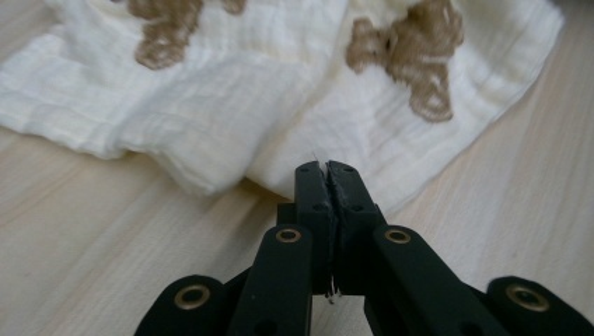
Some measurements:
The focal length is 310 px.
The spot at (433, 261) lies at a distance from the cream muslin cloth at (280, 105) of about 73 mm.
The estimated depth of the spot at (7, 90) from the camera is 138 mm.
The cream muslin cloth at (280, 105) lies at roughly 112 mm from the camera.
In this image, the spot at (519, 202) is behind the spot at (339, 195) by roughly 44 mm.
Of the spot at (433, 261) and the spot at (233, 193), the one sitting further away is the spot at (233, 193).
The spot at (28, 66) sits 144 mm from the camera.
